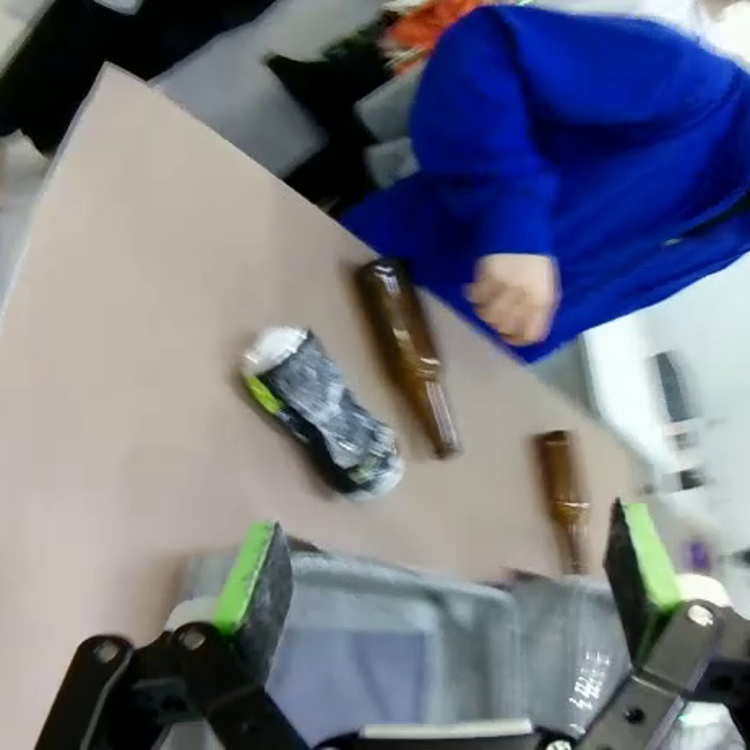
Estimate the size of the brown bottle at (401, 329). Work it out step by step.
Physical size ≈ 18.9 cm
Edge pixels: (377, 262), (448, 455)
Size in the image = √((448 − 377)² + (455 − 262)²) = 206 px
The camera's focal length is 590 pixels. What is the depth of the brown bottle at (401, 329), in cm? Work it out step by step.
Depth = focal length × physical size / size in the image = 590 × 18.9 / 206 = 54.1 cm
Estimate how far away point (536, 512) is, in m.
0.70
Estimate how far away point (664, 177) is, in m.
0.56
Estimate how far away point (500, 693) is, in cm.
42.8
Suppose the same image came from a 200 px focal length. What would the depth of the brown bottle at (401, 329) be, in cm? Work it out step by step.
Depth = focal length × physical size / size in the image = 200 × 18.9 / 206 = 18.3 cm
